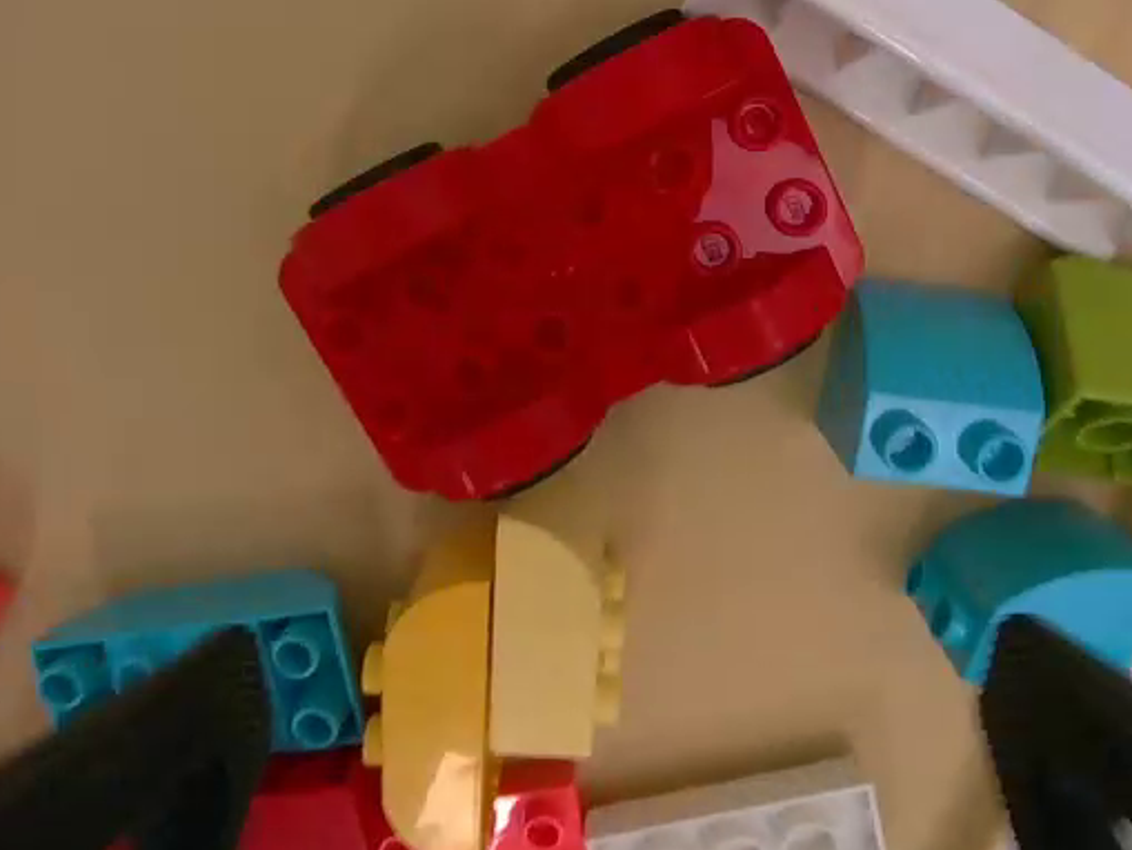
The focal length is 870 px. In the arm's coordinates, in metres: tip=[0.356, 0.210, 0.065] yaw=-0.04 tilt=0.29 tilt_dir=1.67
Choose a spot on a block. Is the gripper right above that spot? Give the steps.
Block: at (932, 397)
Where the gripper would land: (644, 442)
Gap right in the image ≈ 0.051 m
Gap up in the image ≈ 0.016 m
Image right, in the arm's axes = (cos(yaw), sin(yaw)) = (cos(-0.04), sin(-0.04)) = (0.999, -0.040)
Image up, in the arm's axes = (-sin(yaw), cos(yaw)) = (0.040, 0.999)
Move = gap right × image right + gap up × image up = 0.051 × (0.999, -0.040) + 0.016 × (0.040, 0.999) = (0.052, 0.014) m
Target = tip + move = (0.356, 0.210) + (0.052, 0.014) = (0.408, 0.224) m
Distance to move = √(0.052² + 0.014²) = 0.054 m
Lined up (within 0.02 m)? 0.054 ≥ 0.02, so no
